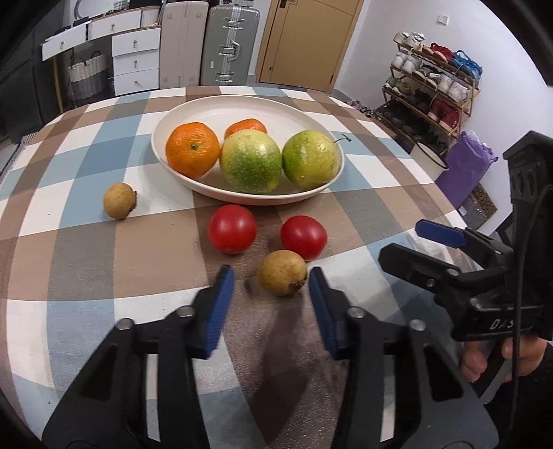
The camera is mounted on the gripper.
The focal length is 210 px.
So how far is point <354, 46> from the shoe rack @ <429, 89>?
2041 mm
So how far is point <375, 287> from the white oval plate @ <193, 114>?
300 mm
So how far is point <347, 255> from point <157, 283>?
159 mm
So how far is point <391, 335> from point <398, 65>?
1989 mm
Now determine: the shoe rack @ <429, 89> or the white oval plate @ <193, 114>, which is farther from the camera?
The shoe rack
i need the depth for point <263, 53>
2173 mm
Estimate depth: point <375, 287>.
165 mm
